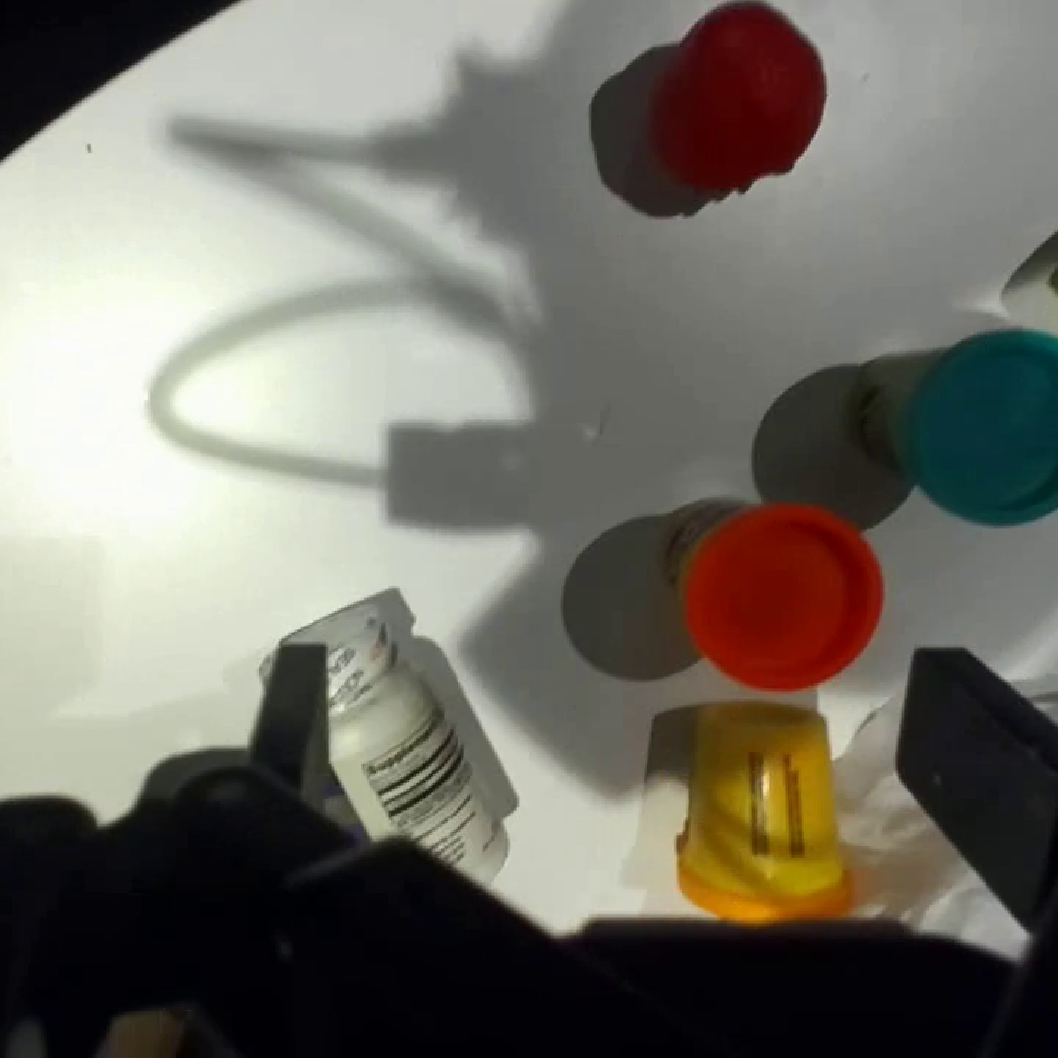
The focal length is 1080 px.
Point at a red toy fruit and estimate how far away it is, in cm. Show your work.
Location: (741, 93)
Opposite edges: (670, 67), (812, 138)
Span in the image = sqrt((812 - 670)**2 + (138 - 67)**2) = 159 px
True span ~ 4.1 cm
Depth = focal length * true span / span in the image = 1080 * 4.1 / 159 = 27.8 cm
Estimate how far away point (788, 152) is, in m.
0.278
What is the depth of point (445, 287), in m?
0.314
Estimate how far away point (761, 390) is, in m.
0.325
